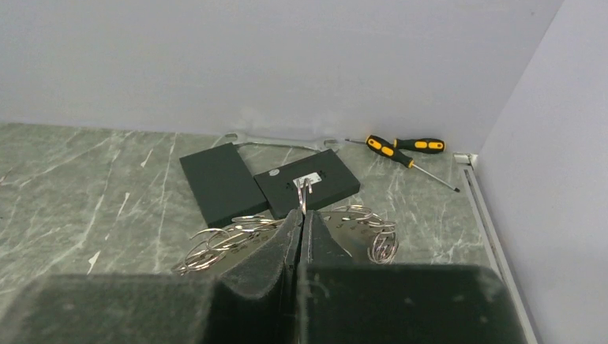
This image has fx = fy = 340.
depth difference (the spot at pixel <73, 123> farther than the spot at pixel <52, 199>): 130 mm
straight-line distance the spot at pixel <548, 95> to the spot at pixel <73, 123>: 865 mm
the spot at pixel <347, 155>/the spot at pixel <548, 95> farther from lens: the spot at pixel <347, 155>
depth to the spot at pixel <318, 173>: 608 mm
